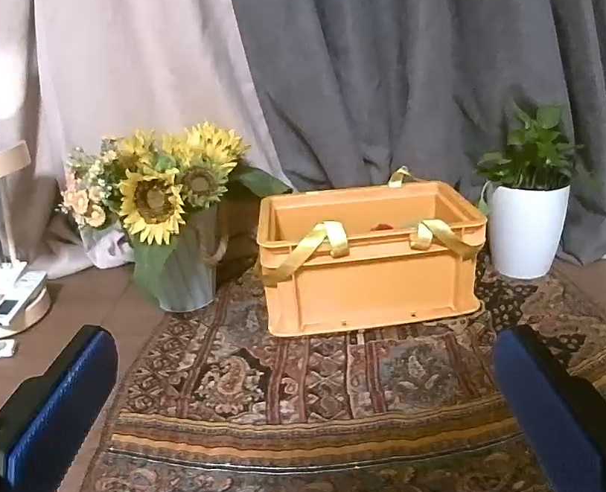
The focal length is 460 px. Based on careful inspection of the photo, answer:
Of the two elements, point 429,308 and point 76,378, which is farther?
point 429,308

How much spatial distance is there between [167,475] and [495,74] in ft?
2.440

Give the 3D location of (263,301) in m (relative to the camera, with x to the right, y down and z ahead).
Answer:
(-0.061, 0.087, 0.709)

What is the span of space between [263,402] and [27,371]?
0.350 metres

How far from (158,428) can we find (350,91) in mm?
580

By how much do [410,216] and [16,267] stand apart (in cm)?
71.2

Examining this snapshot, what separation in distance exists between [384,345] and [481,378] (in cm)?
13.5

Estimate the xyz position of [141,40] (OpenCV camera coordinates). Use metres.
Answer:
(-0.274, -0.338, 0.677)

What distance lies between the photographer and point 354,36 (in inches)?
26.47

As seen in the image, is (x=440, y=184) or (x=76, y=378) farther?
(x=440, y=184)

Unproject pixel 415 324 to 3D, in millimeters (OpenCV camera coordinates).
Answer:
(155, 110, 616)

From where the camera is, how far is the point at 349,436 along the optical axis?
444mm

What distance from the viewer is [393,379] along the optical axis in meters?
0.515

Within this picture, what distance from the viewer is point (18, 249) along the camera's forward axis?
788 millimetres

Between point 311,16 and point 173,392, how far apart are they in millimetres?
574

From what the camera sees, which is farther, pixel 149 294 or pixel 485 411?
pixel 149 294

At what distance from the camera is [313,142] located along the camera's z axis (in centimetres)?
77.5

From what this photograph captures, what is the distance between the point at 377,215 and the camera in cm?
72.6

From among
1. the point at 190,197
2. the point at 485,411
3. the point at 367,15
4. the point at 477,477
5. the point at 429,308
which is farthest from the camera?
the point at 367,15

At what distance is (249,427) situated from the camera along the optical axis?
467 mm

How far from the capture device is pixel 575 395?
0.253ft

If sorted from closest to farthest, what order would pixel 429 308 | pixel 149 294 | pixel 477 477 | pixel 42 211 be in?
pixel 477 477, pixel 429 308, pixel 149 294, pixel 42 211

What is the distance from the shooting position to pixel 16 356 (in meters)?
0.584
